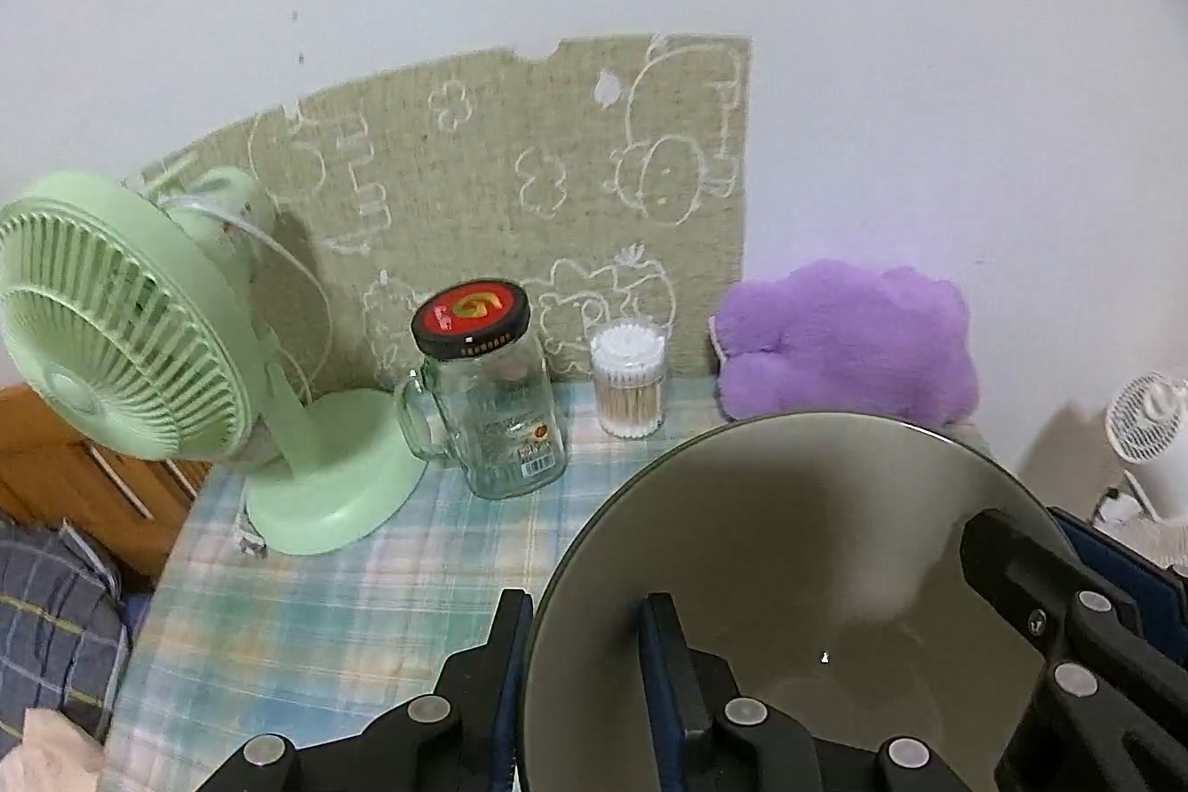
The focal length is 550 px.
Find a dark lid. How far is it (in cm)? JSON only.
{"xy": [470, 318], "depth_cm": 29.8}
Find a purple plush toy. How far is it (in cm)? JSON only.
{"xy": [835, 334], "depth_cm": 34.7}
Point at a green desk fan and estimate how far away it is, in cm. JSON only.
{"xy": [130, 323], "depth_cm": 17.4}
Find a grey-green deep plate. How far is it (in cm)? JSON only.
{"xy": [801, 540], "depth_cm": 13.3}
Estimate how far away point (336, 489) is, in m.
0.38
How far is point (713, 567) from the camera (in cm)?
13.1
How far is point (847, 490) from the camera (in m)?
0.13
